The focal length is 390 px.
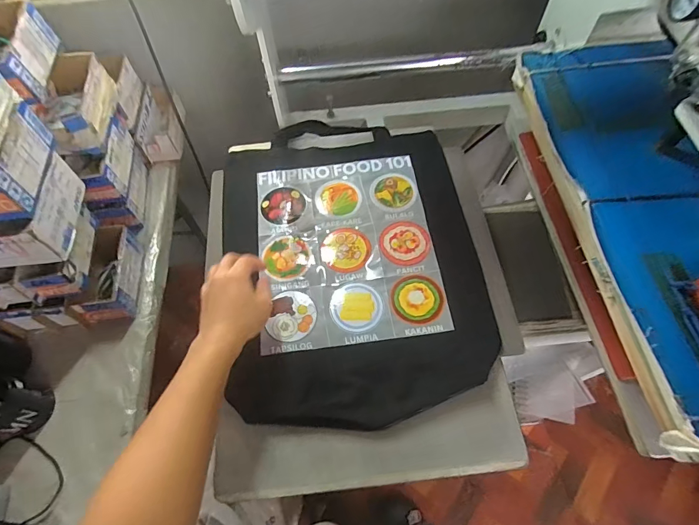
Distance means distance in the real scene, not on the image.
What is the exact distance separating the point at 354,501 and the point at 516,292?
0.888 m

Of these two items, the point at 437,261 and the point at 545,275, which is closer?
the point at 437,261

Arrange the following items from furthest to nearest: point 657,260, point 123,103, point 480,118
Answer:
point 480,118 → point 123,103 → point 657,260

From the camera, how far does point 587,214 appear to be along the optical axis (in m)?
0.511

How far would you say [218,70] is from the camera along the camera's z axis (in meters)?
0.896

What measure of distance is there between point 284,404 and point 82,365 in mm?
408

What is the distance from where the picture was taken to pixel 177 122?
906mm

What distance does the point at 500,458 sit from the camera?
485 millimetres

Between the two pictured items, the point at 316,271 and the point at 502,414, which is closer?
the point at 502,414

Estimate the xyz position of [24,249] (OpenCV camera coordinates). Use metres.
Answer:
(-0.458, -0.017, 0.547)

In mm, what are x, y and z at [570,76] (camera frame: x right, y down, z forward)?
(348, -292, 631)

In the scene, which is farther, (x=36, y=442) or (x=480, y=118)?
(x=480, y=118)

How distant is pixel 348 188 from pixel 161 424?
46.6cm

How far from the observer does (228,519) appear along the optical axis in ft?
2.947

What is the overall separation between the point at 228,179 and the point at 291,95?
1.073 feet

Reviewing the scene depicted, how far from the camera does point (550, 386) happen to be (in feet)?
3.299

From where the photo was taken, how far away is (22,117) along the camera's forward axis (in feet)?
1.751

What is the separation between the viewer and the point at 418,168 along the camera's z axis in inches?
27.50

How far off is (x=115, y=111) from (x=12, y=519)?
70.4cm

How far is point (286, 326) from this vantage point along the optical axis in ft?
1.843

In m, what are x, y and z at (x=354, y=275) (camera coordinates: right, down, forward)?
(0.007, 0.020, 0.598)

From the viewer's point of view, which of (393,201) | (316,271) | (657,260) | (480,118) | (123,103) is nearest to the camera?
(657,260)

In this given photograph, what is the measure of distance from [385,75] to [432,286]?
1.639 feet
